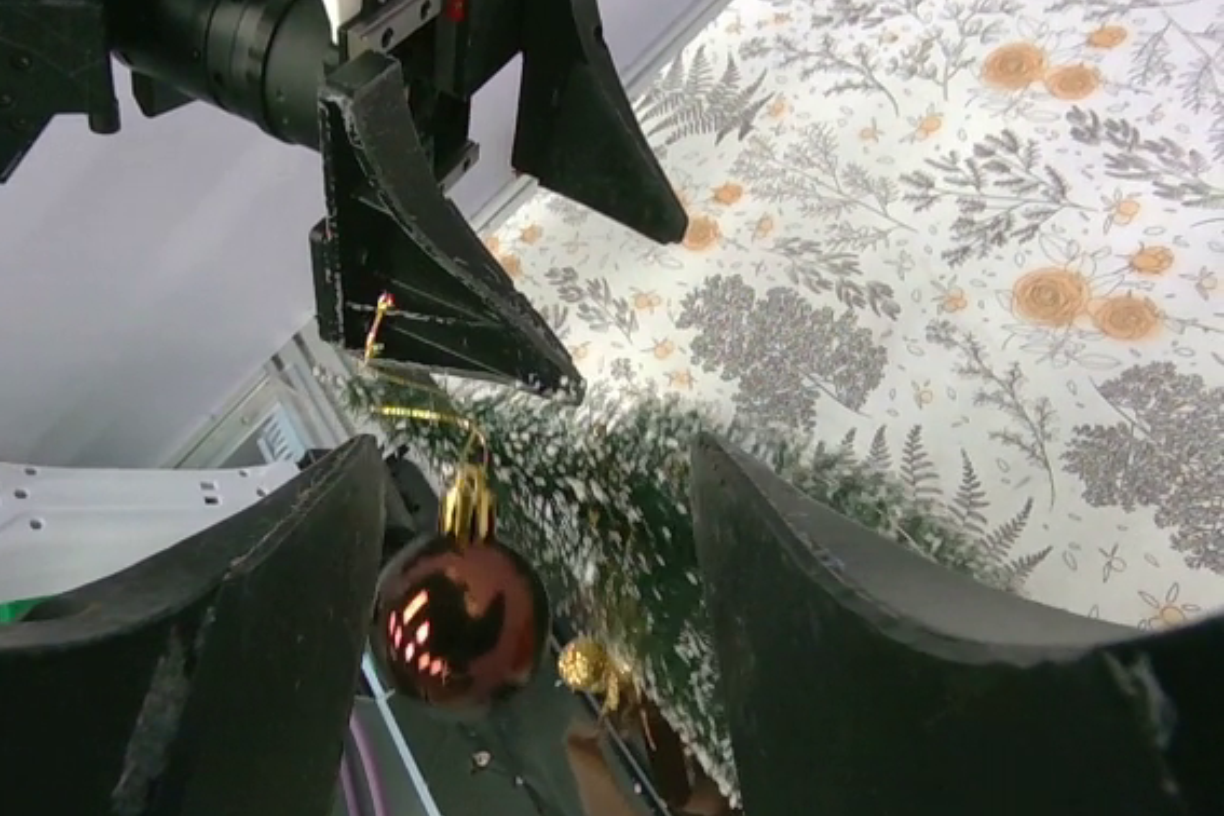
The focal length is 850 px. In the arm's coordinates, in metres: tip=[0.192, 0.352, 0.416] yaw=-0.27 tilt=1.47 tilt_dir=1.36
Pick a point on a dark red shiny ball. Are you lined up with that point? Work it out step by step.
Dark red shiny ball: pixel (458, 633)
Where the gripper would land if lowered straight down: (903, 748)
Error right in the image ≈ -0.031 m
Error up in the image ≈ -0.021 m (as if seen from straight overhead; perspective puts the point's pixel above the landing spot)
Image right, in the arm's axes = (cos(yaw), sin(yaw)) = (cos(-0.27), sin(-0.27)) = (0.964, -0.267)
Image up, in the arm's axes = (-sin(yaw), cos(yaw)) = (0.267, 0.964)
Move = error right × image right + error up × image up = -0.031 × (0.964, -0.267) + (-0.021) × (0.267, 0.964) = (-0.035, -0.012) m
New position = tip + move = (0.192, 0.352) + (-0.035, -0.012) = (0.157, 0.340) m
Distance to move = √((-0.035)² + (-0.012)²) = 0.037 m
Lined up (within 0.02 m)? 0.037 ≥ 0.02, so no
